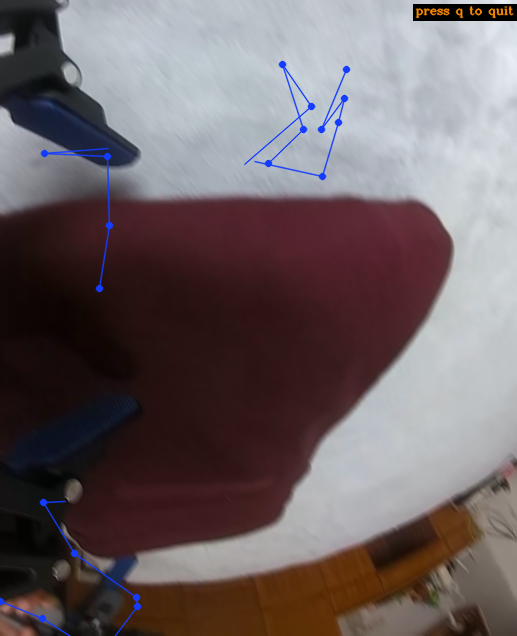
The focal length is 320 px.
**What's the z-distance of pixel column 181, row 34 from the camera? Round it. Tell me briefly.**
About 9 cm.

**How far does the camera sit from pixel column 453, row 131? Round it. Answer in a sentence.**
The camera is 13 cm from pixel column 453, row 131.

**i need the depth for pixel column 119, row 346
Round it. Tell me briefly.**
11 cm.

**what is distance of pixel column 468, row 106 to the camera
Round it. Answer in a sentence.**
It's roughly 13 cm from the lens.

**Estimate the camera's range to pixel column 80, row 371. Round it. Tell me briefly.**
Estimated at 11 cm.

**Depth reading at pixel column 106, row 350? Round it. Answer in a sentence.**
Pixel column 106, row 350 sits about 11 cm away.

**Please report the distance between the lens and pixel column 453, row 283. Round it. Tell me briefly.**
Estimated at 21 cm.

